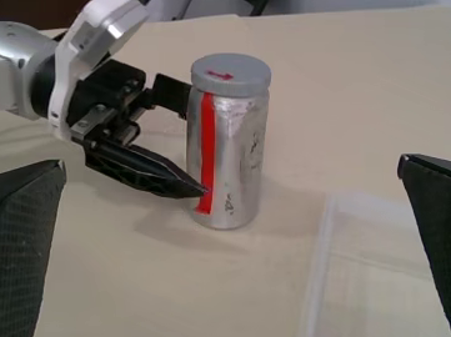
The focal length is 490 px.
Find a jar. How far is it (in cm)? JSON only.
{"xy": [227, 142], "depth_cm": 30.1}
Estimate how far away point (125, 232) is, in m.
0.328
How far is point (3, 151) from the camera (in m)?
0.406
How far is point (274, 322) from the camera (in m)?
0.271
